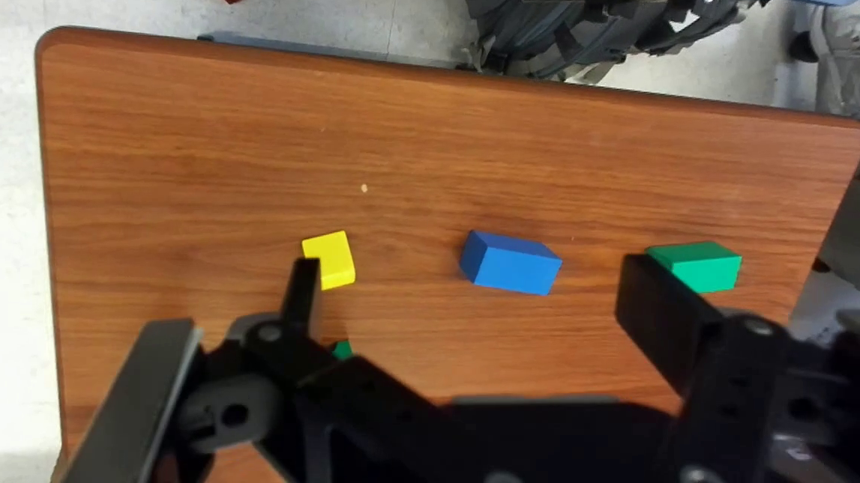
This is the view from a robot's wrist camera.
**To slide the blue block at <508, 263> away from the green rectangular block at <701, 263>, which way should I push it, left or right, from the camera's view?
(1) left
(2) right**
(1) left

**Suppose the green rectangular block at <701, 263> and the blue block at <508, 263> trade spots. Would the green rectangular block at <701, 263> then be the one farther right in the image?
(1) yes
(2) no**
(2) no

